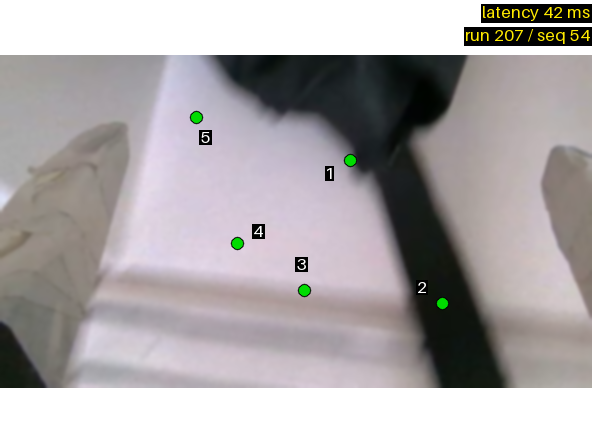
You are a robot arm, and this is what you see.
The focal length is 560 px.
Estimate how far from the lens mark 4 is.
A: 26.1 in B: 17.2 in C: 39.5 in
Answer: B
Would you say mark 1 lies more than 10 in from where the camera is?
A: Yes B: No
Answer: A
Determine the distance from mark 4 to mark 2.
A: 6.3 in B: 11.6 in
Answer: A
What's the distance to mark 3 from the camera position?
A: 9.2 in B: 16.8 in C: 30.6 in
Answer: B
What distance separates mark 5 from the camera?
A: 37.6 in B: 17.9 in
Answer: B
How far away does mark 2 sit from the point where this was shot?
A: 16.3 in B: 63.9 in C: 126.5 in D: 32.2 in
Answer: A
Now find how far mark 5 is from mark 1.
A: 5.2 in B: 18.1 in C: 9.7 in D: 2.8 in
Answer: A
